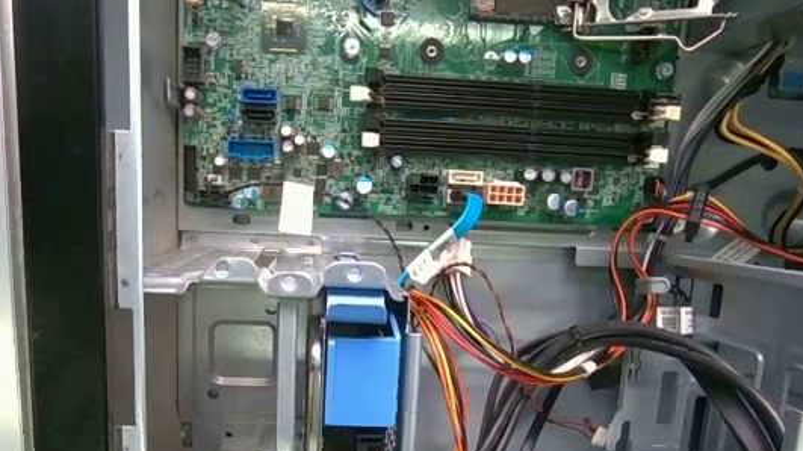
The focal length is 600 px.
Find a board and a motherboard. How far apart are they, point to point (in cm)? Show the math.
Board: pixel (236, 44), depth ≈ 29.2 cm
Motherboard: pixel (401, 76), depth ≈ 29.3 cm
Offset across the image ≈ 8.2 cm
Depth offset = 29.3 - 29.2 = 0.1 cm
Straight-line distance = √(offset across the image² + depth offset²) = √(8.2² + 0.1²) = 8.2 cm
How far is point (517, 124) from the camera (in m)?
0.30
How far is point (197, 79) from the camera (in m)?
0.28
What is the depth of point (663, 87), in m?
0.31
